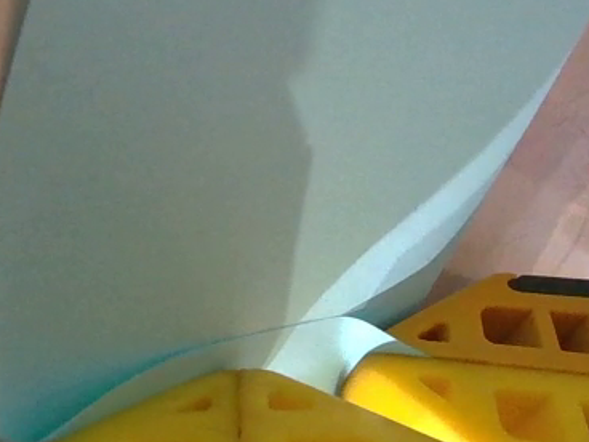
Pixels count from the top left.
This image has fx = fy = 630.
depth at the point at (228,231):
8.0 centimetres
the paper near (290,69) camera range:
7.7 centimetres
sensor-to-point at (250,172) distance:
7.9 centimetres
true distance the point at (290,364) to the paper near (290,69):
5.2 centimetres
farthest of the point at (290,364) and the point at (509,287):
The point at (509,287)
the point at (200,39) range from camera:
6.3 centimetres
